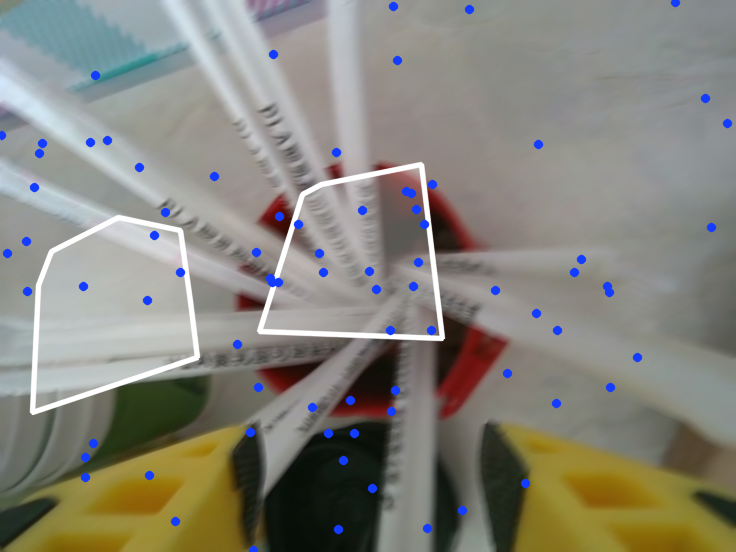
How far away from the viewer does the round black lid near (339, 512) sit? approx. 229 millimeters
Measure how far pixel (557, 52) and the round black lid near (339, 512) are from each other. approx. 276 millimeters
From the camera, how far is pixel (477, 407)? approx. 250 millimeters
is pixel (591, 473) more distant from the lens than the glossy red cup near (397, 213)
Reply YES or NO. NO
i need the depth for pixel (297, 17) approx. 348 millimeters
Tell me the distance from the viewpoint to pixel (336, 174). approx. 171 millimeters
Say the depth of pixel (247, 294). approx. 180 millimeters
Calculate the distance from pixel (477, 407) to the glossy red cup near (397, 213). approx. 123 millimeters
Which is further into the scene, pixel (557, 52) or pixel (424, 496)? pixel (557, 52)
